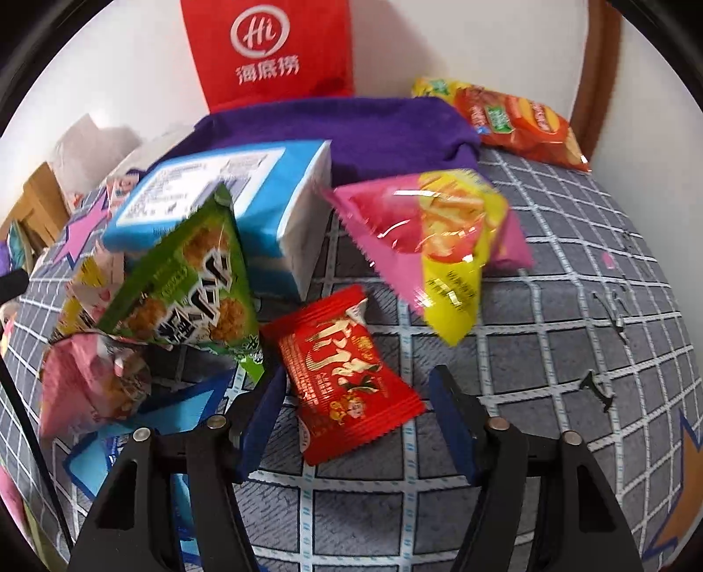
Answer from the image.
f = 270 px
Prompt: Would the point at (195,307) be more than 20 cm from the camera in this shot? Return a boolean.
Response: false

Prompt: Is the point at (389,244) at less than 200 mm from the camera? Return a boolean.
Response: true

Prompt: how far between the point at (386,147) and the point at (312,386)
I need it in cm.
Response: 24.8 cm

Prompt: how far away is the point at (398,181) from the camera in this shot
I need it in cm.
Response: 12.8 cm

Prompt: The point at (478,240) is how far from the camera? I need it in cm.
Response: 11.3 cm

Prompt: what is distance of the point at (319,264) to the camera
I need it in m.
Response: 0.168 m

